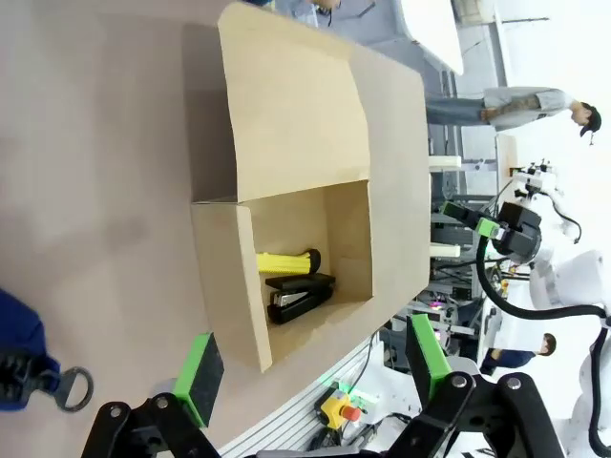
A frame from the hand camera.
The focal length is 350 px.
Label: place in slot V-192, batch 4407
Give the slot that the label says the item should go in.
The item should go in slot V-192.

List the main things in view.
In view are an open cardboard box, a yellow utility knife, a black stapler, gripper fingers with green edges, a dark blue object with a black ring-shaped handle, robot arms, and people in the background.

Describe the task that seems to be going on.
A robot gripper seems to be packing items into, or taking them out of, an open cardboard box.

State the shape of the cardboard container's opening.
The opening is roughly rectangular.

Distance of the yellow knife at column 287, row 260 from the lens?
472 millimeters

